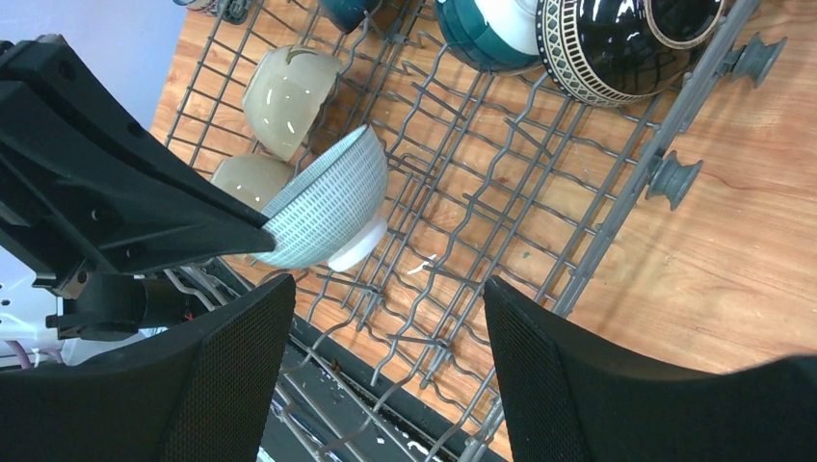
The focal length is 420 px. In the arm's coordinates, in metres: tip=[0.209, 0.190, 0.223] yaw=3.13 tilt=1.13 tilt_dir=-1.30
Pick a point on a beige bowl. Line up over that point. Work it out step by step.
Beige bowl: pixel (287, 89)
Where the gripper would land: (534, 295)
Error right in the picture ≈ -0.181 m
Error up in the picture ≈ 0.182 m
Picture right, in the arm's axes = (cos(yaw), sin(yaw)) = (cos(3.13), sin(3.13)) = (-1.000, 0.012)
Picture up, in the arm's axes = (-sin(yaw), cos(yaw)) = (-0.012, -1.000)
Move = error right × picture right + error up × picture up = -0.181 × (-1.000, 0.012) + 0.182 × (-0.012, -1.000) = (0.179, -0.184) m
Target = tip + move = (0.209, 0.190) + (0.179, -0.184) = (0.388, 0.006) m
Distance to move = √(0.179² + (-0.184)²) = 0.257 m
Lined up to begin with (within 0.02 m)? 0.257 ≥ 0.02, so no
